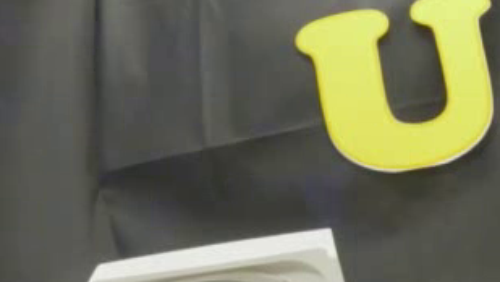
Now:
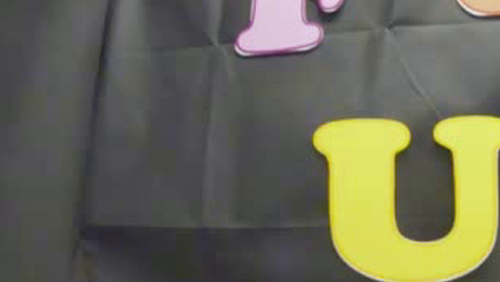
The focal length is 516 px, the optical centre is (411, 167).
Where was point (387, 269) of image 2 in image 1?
[388, 158]
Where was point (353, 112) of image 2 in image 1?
[331, 11]
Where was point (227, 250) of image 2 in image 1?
[234, 167]
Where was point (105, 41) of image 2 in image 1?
[99, 4]
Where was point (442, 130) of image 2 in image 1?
[418, 9]
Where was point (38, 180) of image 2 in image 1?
[50, 134]
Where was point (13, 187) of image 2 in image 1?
[26, 142]
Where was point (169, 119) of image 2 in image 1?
[165, 57]
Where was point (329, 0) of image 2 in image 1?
out of view
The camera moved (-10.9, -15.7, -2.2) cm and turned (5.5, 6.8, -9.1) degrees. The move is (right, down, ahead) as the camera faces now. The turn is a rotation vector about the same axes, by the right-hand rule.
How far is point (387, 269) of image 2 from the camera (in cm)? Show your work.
Same point in image 1: (388, 158)
Lens distortion: too large to triangulate
Estimated depth ≈ 93.9 cm
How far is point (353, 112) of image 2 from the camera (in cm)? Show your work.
Same point in image 1: (331, 11)
Lens distortion: too large to triangulate
Estimated depth ≈ 99.7 cm
